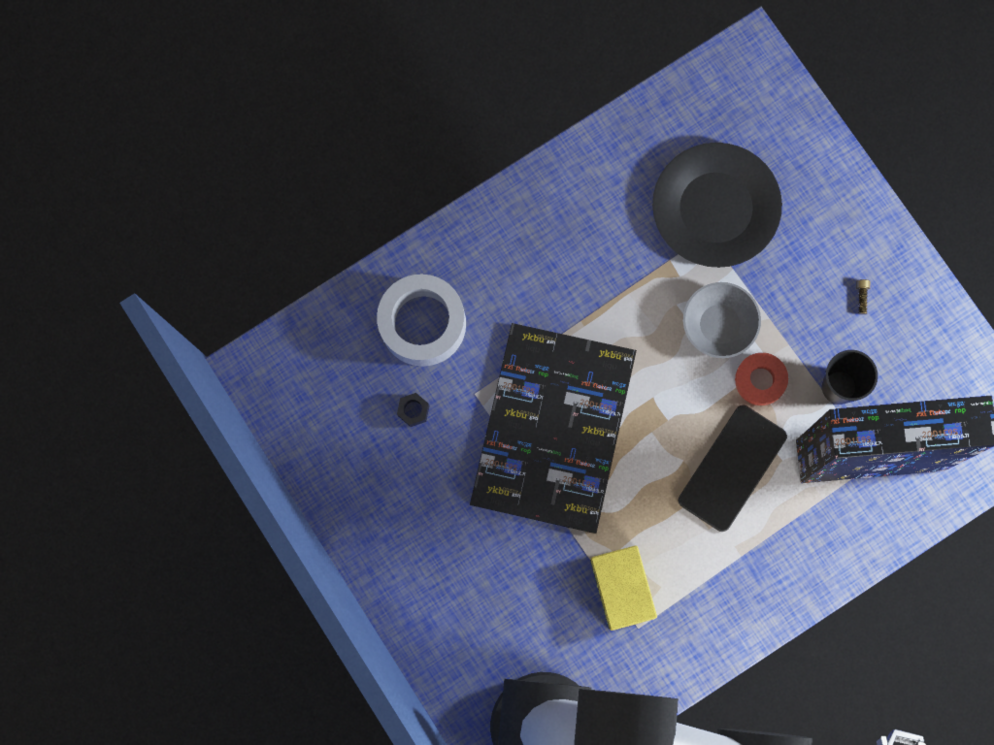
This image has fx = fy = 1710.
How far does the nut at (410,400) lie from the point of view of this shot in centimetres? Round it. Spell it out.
two hundred twenty-seven centimetres
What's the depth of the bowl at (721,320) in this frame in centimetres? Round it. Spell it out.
two hundred twenty-eight centimetres
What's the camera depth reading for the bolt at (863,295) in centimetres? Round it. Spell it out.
two hundred twenty-eight centimetres
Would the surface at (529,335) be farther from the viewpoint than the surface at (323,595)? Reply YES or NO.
YES
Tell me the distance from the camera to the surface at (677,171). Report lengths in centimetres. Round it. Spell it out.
two hundred thirty-one centimetres
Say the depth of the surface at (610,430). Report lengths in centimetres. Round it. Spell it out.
two hundred twenty-six centimetres
